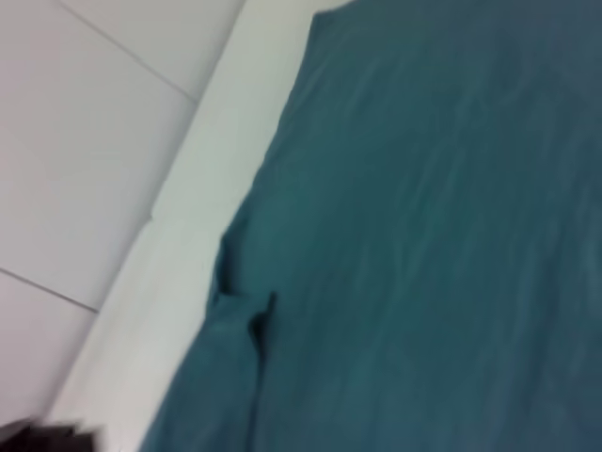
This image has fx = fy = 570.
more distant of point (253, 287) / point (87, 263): point (87, 263)
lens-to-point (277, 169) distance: 661 mm
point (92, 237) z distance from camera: 858 mm
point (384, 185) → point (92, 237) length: 527 mm
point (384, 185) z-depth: 507 mm
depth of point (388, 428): 378 mm
